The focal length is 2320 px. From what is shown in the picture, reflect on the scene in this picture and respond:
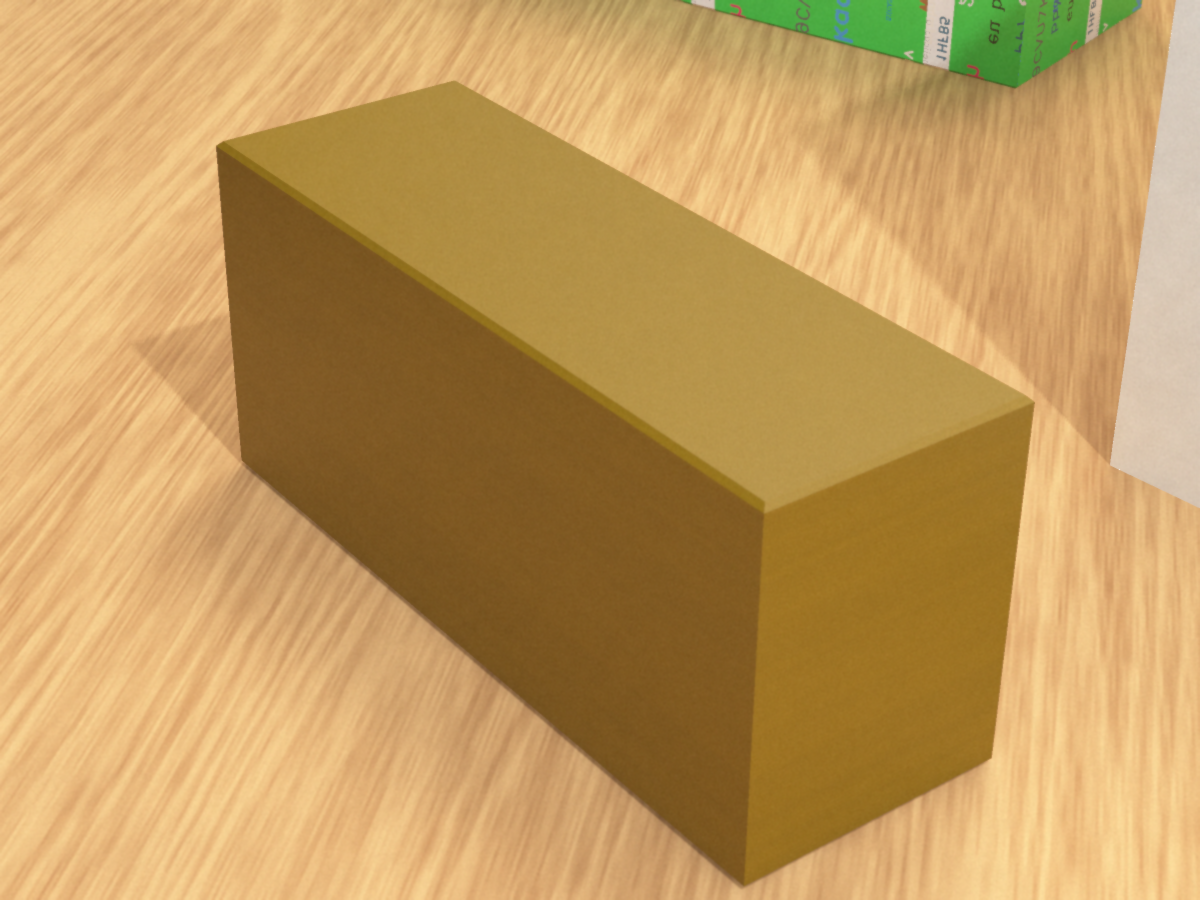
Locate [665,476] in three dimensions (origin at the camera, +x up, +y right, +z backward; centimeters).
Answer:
(-0.3, 0.8, -29.7)

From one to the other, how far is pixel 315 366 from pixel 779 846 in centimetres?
11.2

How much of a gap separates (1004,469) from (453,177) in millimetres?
105

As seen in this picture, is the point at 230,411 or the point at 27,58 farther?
the point at 27,58

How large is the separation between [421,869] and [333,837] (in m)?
0.014

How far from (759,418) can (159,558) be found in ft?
0.410

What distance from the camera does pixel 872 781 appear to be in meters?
0.320

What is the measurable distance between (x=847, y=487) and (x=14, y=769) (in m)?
0.130

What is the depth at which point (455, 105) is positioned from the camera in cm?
38.8

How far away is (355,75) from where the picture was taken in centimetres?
56.2

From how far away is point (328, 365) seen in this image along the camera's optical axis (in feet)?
1.201

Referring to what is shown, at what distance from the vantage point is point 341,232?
0.349 metres

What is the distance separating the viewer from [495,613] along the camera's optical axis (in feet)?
1.135

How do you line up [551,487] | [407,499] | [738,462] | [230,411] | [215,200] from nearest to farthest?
[738,462]
[551,487]
[407,499]
[230,411]
[215,200]

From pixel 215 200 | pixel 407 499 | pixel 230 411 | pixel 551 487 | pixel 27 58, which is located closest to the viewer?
pixel 551 487

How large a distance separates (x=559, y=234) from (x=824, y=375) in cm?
5.6

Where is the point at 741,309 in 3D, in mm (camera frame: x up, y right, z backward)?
(20, 20, -325)

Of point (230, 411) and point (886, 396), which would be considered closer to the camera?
point (886, 396)

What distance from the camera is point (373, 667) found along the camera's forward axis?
13.98 inches

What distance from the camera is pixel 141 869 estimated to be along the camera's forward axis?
315mm

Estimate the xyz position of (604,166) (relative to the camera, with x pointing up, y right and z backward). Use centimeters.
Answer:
(4.5, 0.1, -36.7)

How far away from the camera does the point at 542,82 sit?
559mm
